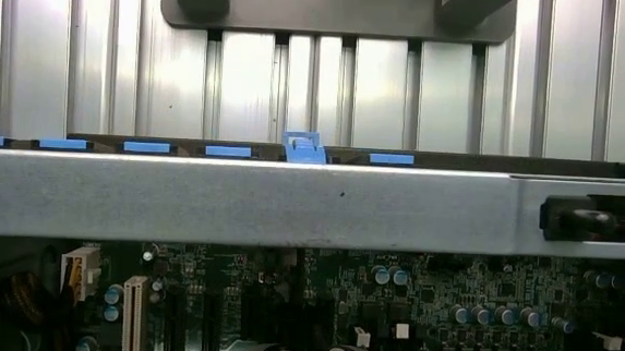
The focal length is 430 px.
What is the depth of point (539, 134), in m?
0.26
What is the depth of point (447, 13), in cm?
24.4
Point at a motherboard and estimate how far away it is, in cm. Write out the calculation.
Position in the image: (495, 317)
Endpoints: (75, 323), (596, 323)
Size in pixels = 596 - 75 = 521 px
True size ≈ 29.3 cm
Distance = focal length · true size / size in pixels = 430 · 29.3 / 521 = 24.2 cm
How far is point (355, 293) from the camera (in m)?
0.24
